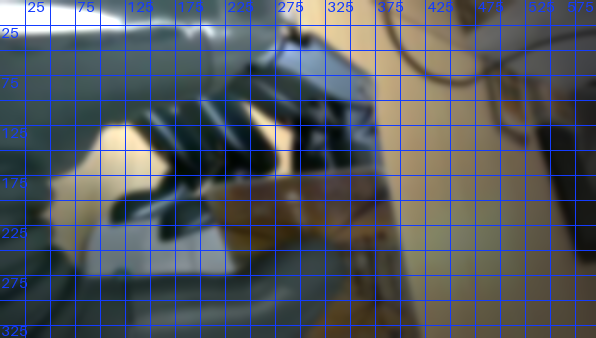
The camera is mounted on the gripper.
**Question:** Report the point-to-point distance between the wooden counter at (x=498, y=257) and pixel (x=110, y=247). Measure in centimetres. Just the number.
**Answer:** 31.9

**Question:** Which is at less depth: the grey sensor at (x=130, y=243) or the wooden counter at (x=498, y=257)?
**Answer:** grey sensor

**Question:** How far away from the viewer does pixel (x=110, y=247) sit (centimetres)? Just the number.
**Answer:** 17.9

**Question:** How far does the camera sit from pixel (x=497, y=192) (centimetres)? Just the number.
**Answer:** 39.4

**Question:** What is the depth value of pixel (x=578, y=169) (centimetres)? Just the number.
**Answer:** 50.4

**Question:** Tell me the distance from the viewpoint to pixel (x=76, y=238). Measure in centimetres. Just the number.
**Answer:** 18.1

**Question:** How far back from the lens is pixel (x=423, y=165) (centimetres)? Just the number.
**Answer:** 34.3

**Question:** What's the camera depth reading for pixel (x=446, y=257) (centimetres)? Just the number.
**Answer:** 32.1

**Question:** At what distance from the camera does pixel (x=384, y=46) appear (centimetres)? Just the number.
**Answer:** 36.7

